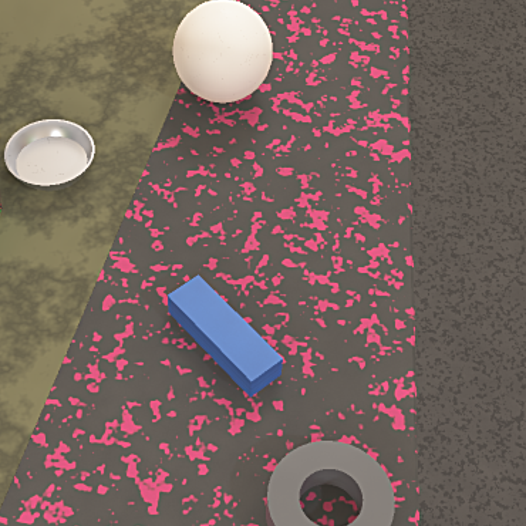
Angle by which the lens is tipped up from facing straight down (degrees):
37
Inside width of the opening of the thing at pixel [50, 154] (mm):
55
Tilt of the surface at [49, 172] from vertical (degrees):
90
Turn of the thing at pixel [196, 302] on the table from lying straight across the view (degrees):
49
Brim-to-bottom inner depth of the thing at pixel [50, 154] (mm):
10
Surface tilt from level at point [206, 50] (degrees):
51
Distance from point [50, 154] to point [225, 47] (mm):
133
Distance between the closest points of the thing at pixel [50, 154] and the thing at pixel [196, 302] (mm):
111
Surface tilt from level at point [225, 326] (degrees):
0
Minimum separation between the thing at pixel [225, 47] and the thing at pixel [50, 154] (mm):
72
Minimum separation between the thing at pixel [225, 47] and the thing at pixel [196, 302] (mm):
141
